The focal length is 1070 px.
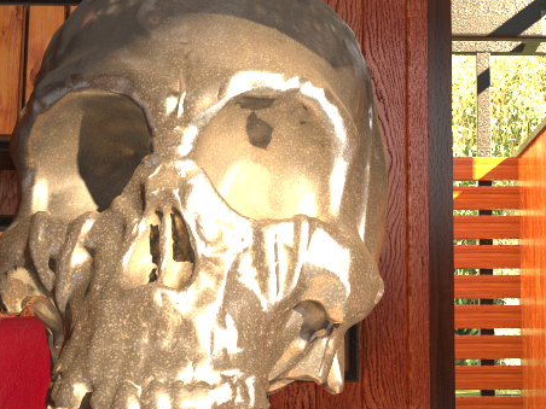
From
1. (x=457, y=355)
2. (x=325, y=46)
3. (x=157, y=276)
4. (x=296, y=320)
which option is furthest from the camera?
(x=457, y=355)

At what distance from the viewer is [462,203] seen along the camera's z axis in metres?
6.05

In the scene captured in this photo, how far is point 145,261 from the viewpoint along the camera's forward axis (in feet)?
0.97

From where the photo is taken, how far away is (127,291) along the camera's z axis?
0.91ft

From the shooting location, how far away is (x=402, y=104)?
2.86m

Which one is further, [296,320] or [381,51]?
[381,51]

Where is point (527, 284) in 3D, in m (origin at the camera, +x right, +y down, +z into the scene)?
(1.39, 0.44, 5.75)

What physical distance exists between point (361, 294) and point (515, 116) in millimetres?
11319

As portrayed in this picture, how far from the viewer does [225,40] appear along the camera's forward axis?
31cm

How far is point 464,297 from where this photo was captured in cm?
598

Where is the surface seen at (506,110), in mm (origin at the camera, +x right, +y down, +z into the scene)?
(2401, -971, 10836)

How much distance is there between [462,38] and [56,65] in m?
4.99

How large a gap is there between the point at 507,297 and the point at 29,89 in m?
3.93

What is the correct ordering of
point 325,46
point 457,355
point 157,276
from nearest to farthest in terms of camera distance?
point 157,276, point 325,46, point 457,355

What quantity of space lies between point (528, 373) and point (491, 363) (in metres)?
0.31

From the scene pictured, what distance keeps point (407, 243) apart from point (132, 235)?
256 centimetres

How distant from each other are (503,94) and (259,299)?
10344mm

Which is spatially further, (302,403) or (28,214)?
(302,403)

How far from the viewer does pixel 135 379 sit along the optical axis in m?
0.27

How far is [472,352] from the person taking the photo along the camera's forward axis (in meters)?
5.94

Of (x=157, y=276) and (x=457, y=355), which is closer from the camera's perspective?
(x=157, y=276)

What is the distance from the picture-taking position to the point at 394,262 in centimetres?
281

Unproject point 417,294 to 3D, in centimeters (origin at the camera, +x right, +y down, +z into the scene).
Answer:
(38, 24, 280)
